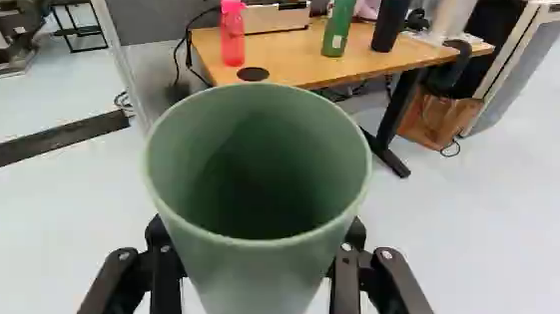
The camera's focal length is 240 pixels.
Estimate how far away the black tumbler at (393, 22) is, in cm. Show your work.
Physical span ≈ 8.3 cm
Endpoints: (378, 18), (403, 25)
Apparent span = √((403 − 378)² + (25 − 18)²) = 26 px
Depth = focal length × physical span / apparent span = 240 × 8.3 / 26 = 76.6 cm
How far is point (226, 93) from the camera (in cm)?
10.9
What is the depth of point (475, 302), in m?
0.88
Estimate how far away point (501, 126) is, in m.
1.74
